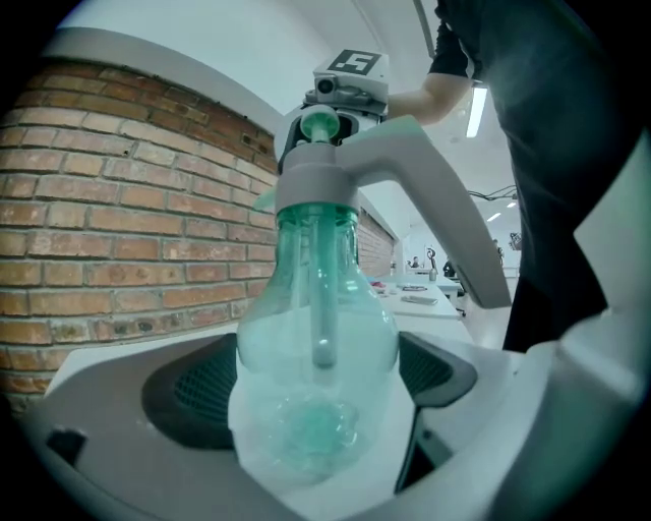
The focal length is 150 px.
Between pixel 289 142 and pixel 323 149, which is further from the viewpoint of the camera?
pixel 289 142

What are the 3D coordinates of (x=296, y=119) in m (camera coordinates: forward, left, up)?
(0.132, 0.030, 0.156)

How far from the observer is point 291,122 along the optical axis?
5.24 inches

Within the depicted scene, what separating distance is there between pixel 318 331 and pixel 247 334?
39 mm

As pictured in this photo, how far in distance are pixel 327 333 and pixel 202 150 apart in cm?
55.2

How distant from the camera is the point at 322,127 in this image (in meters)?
0.117

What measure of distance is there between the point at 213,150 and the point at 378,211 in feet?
4.396

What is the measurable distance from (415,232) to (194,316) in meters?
5.047

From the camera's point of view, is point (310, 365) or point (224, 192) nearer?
point (310, 365)

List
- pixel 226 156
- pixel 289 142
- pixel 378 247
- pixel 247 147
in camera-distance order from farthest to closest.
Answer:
1. pixel 378 247
2. pixel 247 147
3. pixel 226 156
4. pixel 289 142

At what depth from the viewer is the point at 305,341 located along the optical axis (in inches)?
2.54

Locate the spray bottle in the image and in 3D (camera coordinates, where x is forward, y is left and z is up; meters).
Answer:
(316, 346), at (0.063, 0.003, -0.039)

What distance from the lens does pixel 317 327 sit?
2.61 inches

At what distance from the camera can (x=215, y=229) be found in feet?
1.207

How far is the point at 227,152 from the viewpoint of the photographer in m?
0.376

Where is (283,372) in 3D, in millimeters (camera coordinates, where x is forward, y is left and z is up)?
(61, 19, -53)

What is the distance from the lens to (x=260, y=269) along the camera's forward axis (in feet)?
1.625

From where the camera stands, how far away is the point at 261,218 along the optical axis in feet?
1.651
